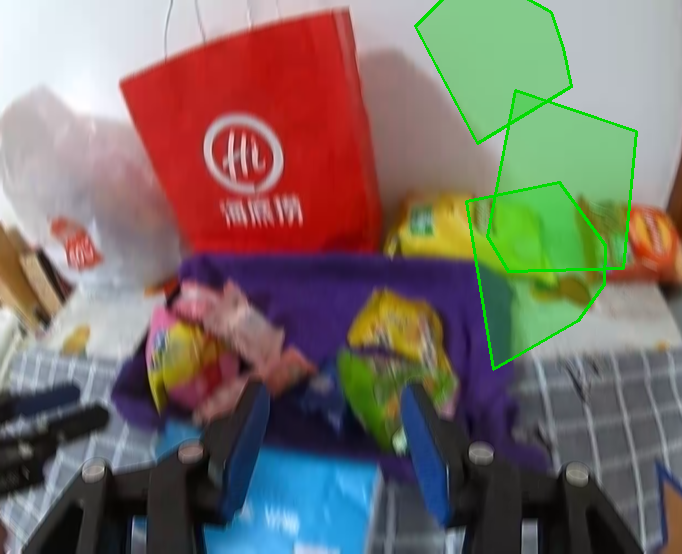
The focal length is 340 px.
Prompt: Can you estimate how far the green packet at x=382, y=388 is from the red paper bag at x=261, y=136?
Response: That's roughly 232 mm.

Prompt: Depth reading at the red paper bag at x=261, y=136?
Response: That's 280 mm.

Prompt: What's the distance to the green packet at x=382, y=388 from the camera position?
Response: I'd estimate 201 mm.

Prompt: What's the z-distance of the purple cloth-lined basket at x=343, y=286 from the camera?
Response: The camera is 357 mm from the purple cloth-lined basket at x=343, y=286.

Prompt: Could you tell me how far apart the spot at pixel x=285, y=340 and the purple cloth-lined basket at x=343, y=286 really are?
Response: The distance is about 84 mm.

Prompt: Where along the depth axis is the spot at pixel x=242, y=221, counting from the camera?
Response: Looks like 355 mm.

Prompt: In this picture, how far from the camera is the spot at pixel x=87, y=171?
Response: Roughly 297 mm from the viewpoint.

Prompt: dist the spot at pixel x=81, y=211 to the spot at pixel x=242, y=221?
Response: 203 mm

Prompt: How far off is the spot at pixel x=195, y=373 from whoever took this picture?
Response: Its depth is about 249 mm.

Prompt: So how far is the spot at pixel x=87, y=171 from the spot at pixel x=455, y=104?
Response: Close to 432 mm.

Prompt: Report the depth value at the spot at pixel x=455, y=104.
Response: Roughly 340 mm from the viewpoint.

